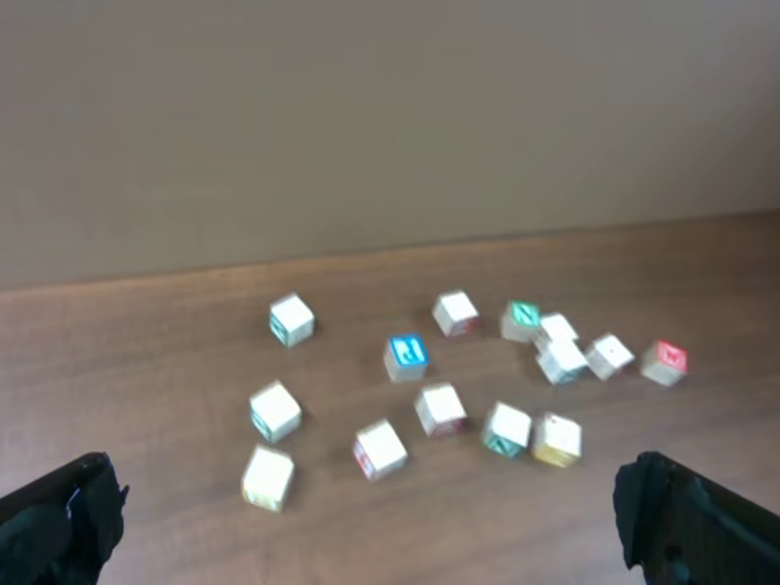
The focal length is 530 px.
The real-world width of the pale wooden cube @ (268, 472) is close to 33 millimeters.
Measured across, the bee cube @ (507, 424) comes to 37 millimeters.
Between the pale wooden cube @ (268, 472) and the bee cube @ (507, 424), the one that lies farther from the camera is the bee cube.
